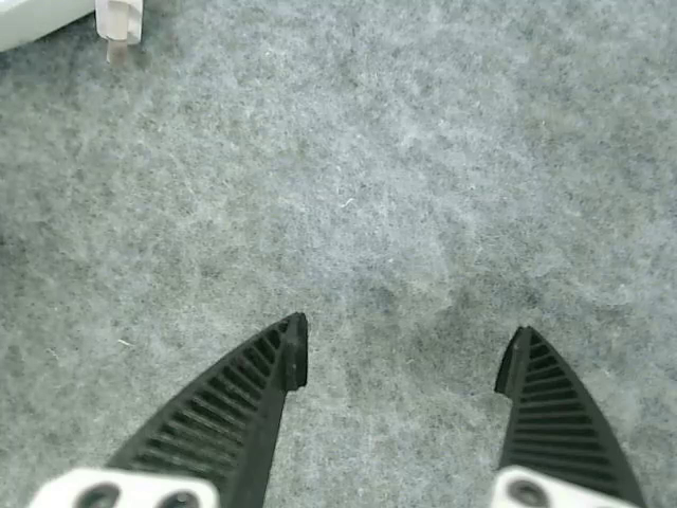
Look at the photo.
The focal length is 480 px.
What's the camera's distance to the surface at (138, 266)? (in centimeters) 17.1cm.
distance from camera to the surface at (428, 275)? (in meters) 0.171m.
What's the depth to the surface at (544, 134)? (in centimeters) 18.3cm.
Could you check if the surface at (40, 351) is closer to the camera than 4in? No.
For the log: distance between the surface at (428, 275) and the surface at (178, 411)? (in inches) 4.1in.
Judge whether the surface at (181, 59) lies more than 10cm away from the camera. Yes.
